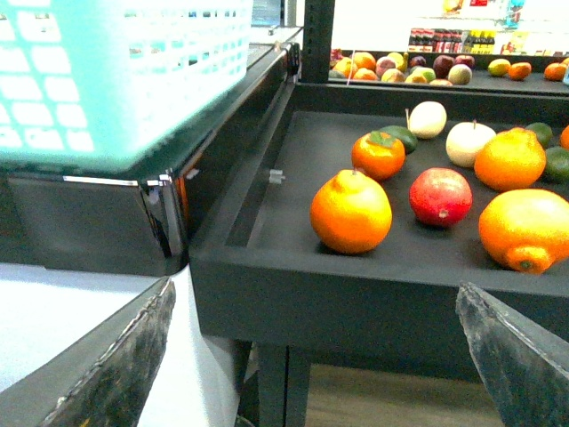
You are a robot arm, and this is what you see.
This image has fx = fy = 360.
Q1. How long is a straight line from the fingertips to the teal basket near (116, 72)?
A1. 6.1 in

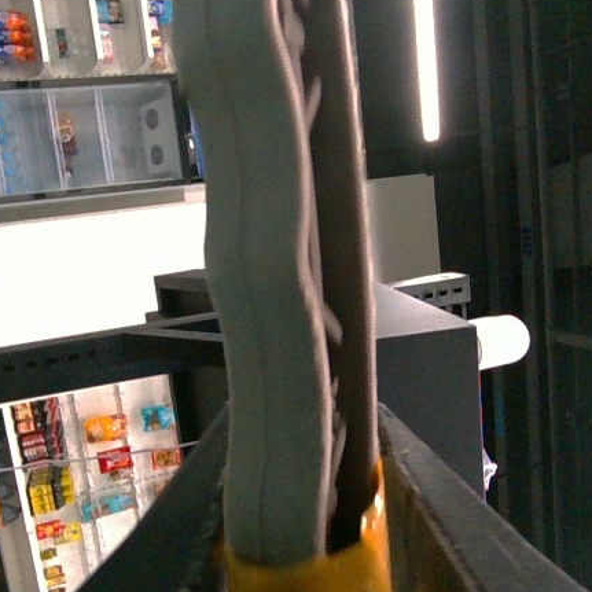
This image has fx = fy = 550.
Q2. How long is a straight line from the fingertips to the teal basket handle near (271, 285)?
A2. 1.8 in

